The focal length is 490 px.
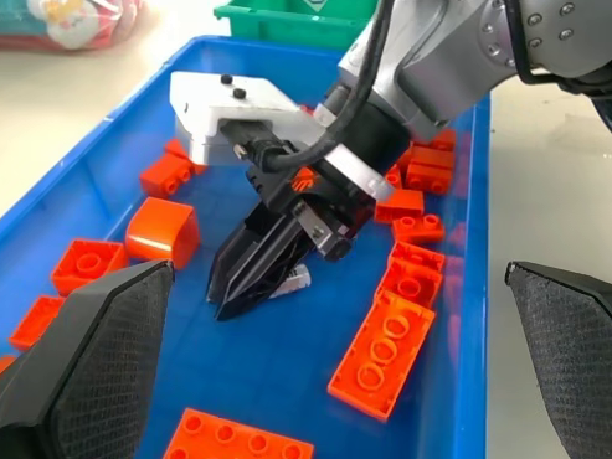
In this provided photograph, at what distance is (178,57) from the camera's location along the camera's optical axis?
35.6cm

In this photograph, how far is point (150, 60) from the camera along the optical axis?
0.491 metres

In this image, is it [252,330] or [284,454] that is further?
[252,330]

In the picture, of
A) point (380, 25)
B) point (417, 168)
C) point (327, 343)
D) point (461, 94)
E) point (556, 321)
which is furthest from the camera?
point (417, 168)

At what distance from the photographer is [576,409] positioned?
76 mm

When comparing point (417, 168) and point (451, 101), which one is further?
point (417, 168)

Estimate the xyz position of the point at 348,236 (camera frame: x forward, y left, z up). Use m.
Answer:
(0.226, -0.019, -0.004)

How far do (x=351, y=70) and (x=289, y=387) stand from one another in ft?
0.494

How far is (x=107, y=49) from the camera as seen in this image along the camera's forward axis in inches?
19.93

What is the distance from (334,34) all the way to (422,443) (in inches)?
11.63

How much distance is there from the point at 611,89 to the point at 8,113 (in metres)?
0.443

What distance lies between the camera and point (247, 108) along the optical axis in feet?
0.665

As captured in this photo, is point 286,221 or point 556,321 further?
point 286,221

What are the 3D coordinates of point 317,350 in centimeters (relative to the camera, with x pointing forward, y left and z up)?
(24.5, -0.5, -6.1)

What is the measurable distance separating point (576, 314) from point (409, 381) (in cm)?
16.3

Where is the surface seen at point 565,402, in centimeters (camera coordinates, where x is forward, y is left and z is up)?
(8.0, -4.2, -2.8)

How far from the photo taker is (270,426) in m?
0.216

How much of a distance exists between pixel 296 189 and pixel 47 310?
0.470 feet

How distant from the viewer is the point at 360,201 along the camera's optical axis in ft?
0.735

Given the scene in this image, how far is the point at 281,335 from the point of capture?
0.823ft

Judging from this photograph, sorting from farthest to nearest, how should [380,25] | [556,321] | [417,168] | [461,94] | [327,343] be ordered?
[417,168] → [327,343] → [461,94] → [380,25] → [556,321]

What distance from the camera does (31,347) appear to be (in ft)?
0.215

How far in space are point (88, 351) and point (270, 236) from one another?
0.181 m
